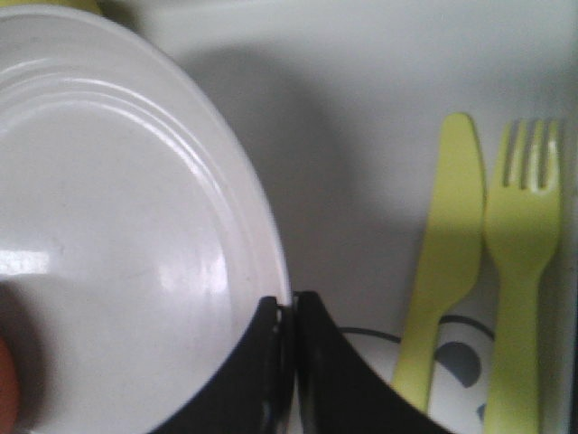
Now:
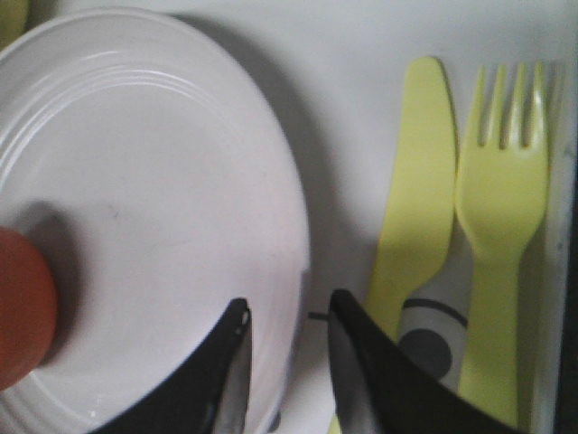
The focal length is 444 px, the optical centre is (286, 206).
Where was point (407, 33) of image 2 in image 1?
[442, 93]
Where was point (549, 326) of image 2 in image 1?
[565, 337]
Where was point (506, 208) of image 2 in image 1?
[527, 238]
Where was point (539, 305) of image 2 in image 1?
[556, 319]
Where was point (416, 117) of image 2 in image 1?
[450, 161]
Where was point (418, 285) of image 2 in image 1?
[452, 301]
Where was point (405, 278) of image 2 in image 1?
[440, 296]
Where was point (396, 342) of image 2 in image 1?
[433, 351]
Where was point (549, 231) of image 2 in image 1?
[563, 256]
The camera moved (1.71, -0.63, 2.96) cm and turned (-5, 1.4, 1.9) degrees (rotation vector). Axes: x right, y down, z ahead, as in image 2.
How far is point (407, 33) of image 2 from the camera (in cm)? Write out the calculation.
Same point in image 1: (442, 93)
Lens distortion: small
Corrected for the turn = (442, 93) rotated by (5, -1.4, -1.9) degrees = (429, 47)
Disparity in x = 429 − 407 = 22 px
Pixels from centre = 429 − 286 = 143 px
Depth = (focal length × move right − pixels from centre × move ahead) / disparity = (444 × 1.71 − 143 × 2.96) / 22 = (759.24 − 423.28) / 22 = 335.96 / 22 = 15.3 cm
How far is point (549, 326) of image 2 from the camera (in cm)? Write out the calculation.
Same point in image 1: (565, 337)
Lens distortion: small
Corrected for the turn = (565, 337) rotated by (5, -1.4, -1.9) degrees = (548, 286)
Disparity in y = 286 − 326 = -40 px
Pixels from centre = 286 − 206 = 80 px
Depth = (focal length × move down − pixels from centre × move ahead) / disparity = (444 × (-0.63) − 80 × 2.96) / (-40) = (-279.72 − 236.8) / (-40) = -516.52 / (-40) = 12.9 cm
